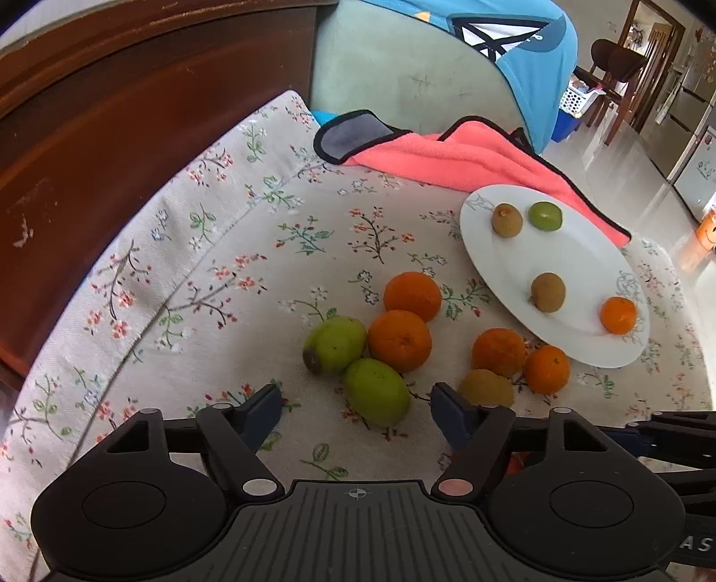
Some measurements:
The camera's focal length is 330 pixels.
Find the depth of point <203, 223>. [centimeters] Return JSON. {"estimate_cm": 22.1}
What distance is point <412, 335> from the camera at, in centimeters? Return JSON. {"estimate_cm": 16.9}
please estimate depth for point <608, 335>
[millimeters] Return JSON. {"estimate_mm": 211}
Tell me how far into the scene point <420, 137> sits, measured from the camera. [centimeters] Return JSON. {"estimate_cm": 27.5}
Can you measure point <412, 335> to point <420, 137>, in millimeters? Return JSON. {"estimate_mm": 204}
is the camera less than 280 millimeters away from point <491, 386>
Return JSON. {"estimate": true}
